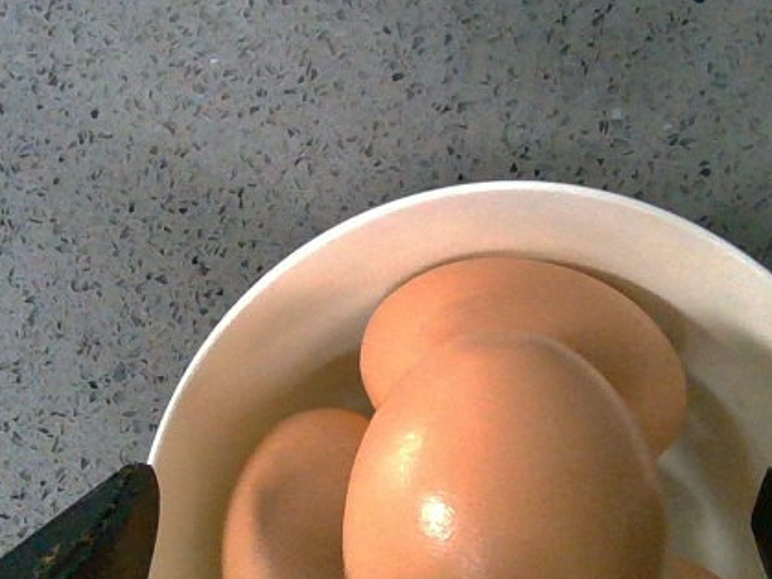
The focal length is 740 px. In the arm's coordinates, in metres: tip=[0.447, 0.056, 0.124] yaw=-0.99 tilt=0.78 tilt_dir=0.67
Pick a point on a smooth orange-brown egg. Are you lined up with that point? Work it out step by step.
Smooth orange-brown egg: at (505, 548)
Going straight down, the gripper lands at: (443, 490)
Error right in the picture ~ 0.007 m
Error up in the picture ~ -0.007 m
Picture right, in the arm's axes = (cos(yaw), sin(yaw)) = (cos(-0.99), sin(-0.99)) = (0.549, -0.836)
Picture up, in the arm's axes = (-sin(yaw), cos(yaw)) = (0.836, 0.549)
Move = error right * picture right + error up * picture up = 0.007 * (0.549, -0.836) + (-0.007) * (0.836, 0.549) = (-0.002, -0.010) m
Goal = tip + move = (0.447, 0.056) + (-0.002, -0.010) = (0.445, 0.046) m
Length of the move = sqrt((-0.002)**2 + (-0.010)**2) = 0.010 m
Lined up (within 0.02 m)? 0.010 < 0.02, so yes
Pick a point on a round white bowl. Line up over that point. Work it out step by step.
Round white bowl: at (258, 319)
Going straight down, the gripper lands at: (443, 490)
Error right in the picture ~ -0.031 m
Error up in the picture ~ 0.028 m
Picture right, in the arm's axes = (cos(yaw), sin(yaw)) = (cos(-0.99), sin(-0.99)) = (0.549, -0.836)
Picture up, in the arm's axes = (-sin(yaw), cos(yaw)) = (0.836, 0.549)
Move = error right * picture right + error up * picture up = -0.031 * (0.549, -0.836) + 0.028 * (0.836, 0.549) = (0.006, 0.041) m
Goal = tip + move = (0.447, 0.056) + (0.006, 0.041) = (0.453, 0.097) m
Length of the move = sqrt(0.006**2 + 0.041**2) = 0.041 m
Already lined up (within 0.02 m)? 0.041 >= 0.02, so no
